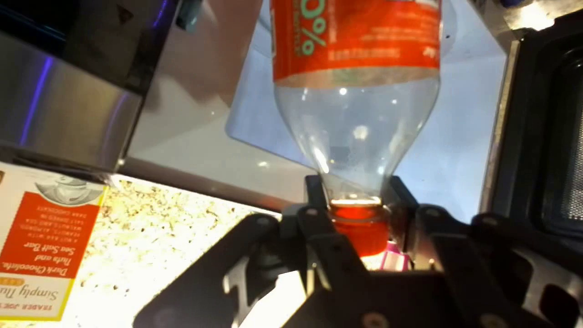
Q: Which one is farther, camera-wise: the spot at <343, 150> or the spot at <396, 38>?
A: spot at <343, 150>
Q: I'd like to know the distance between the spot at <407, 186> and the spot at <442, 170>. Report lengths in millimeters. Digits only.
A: 48
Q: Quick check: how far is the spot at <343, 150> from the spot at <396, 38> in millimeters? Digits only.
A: 46
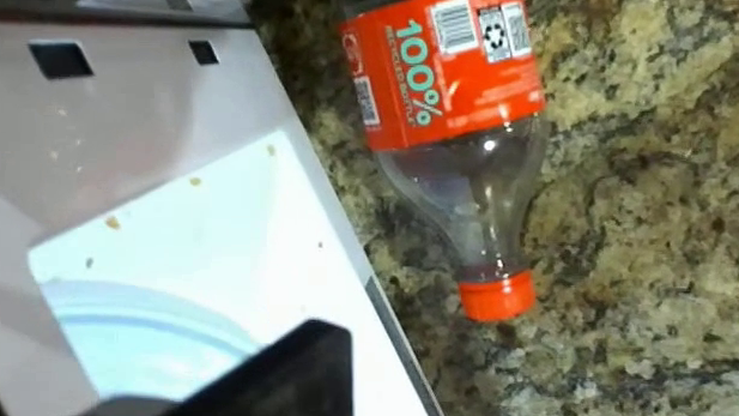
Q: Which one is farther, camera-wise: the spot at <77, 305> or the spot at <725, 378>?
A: spot at <725, 378>
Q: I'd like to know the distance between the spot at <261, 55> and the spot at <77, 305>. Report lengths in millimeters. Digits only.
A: 210
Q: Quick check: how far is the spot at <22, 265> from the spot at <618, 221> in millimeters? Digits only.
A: 292
